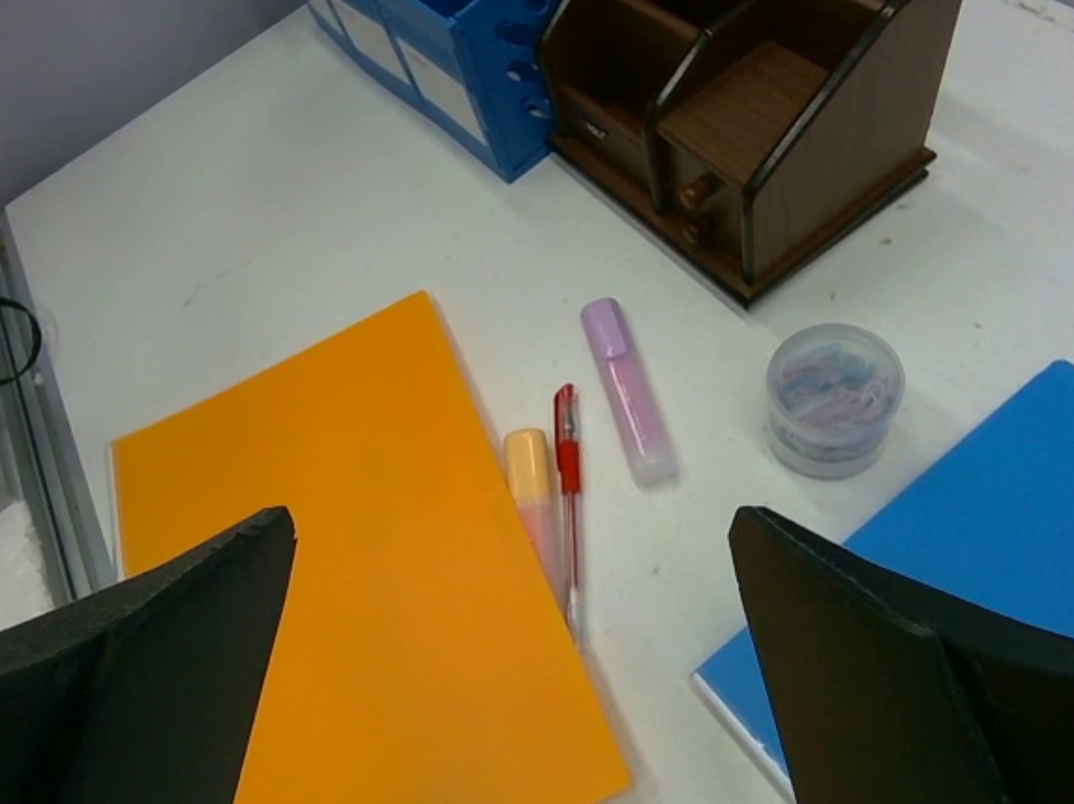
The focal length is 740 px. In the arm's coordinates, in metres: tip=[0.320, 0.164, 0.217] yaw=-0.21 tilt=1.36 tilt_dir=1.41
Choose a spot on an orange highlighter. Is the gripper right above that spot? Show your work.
Orange highlighter: at (529, 460)
Going straight down, the gripper lands at: (642, 685)
Offset right in the image ≈ -0.048 m
Offset up in the image ≈ 0.115 m
Image right, in the arm's axes = (cos(yaw), sin(yaw)) = (cos(-0.21), sin(-0.21)) = (0.978, -0.208)
Image up, in the arm's axes = (-sin(yaw), cos(yaw)) = (0.208, 0.978)
Move = offset right · image right + offset up · image up = -0.048 · (0.978, -0.208) + 0.115 · (0.208, 0.978) = (-0.023, 0.122) m
Target = tip + move = (0.320, 0.164) + (-0.023, 0.122) = (0.297, 0.286) m
Distance to move = √((-0.023)² + 0.122²) = 0.124 m
Lined up (within 0.02 m)? 0.124 ≥ 0.02, so no
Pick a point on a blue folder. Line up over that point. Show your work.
Blue folder: at (1003, 525)
Going straight down, the gripper lands at: (642, 685)
Offset right in the image ≈ 0.169 m
Offset up in the image ≈ 0.057 m
Image right, in the arm's axes = (cos(yaw), sin(yaw)) = (cos(-0.21), sin(-0.21)) = (0.978, -0.208)
Image up, in the arm's axes = (-sin(yaw), cos(yaw)) = (0.208, 0.978)
Move = offset right · image right + offset up · image up = 0.169 · (0.978, -0.208) + 0.057 · (0.208, 0.978) = (0.177, 0.021) m
Target = tip + move = (0.320, 0.164) + (0.177, 0.021) = (0.497, 0.185) m
Distance to move = √(0.177² + 0.021²) = 0.178 m
Lined up already (within 0.02 m)? 0.178 ≥ 0.02, so no
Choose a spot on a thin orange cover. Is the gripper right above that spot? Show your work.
Thin orange cover: at (432, 718)
Going straight down, the gripper lands at: (642, 685)
Offset right in the image ≈ -0.100 m
Offset up in the image ≈ -0.011 m
Image right, in the arm's axes = (cos(yaw), sin(yaw)) = (cos(-0.21), sin(-0.21)) = (0.978, -0.208)
Image up, in the arm's axes = (-sin(yaw), cos(yaw)) = (0.208, 0.978)
Move = offset right · image right + offset up · image up = -0.100 · (0.978, -0.208) + (-0.011) · (0.208, 0.978) = (-0.100, 0.010) m
Target = tip + move = (0.320, 0.164) + (-0.100, 0.010) = (0.220, 0.174) m
Distance to move = √((-0.100)² + 0.010²) = 0.100 m
Lined up (within 0.02 m)? 0.100 ≥ 0.02, so no
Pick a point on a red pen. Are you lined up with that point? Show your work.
Red pen: at (566, 400)
Going straight down, the gripper lands at: (642, 685)
Offset right in the image ≈ -0.027 m
Offset up in the image ≈ 0.153 m
Image right, in the arm's axes = (cos(yaw), sin(yaw)) = (cos(-0.21), sin(-0.21)) = (0.978, -0.208)
Image up, in the arm's axes = (-sin(yaw), cos(yaw)) = (0.208, 0.978)
Move = offset right · image right + offset up · image up = -0.027 · (0.978, -0.208) + 0.153 · (0.208, 0.978) = (0.005, 0.155) m
Target = tip + move = (0.320, 0.164) + (0.005, 0.155) = (0.325, 0.319) m
Distance to move = √(0.005² + 0.155²) = 0.155 m
Lined up (within 0.02 m)? 0.155 ≥ 0.02, so no
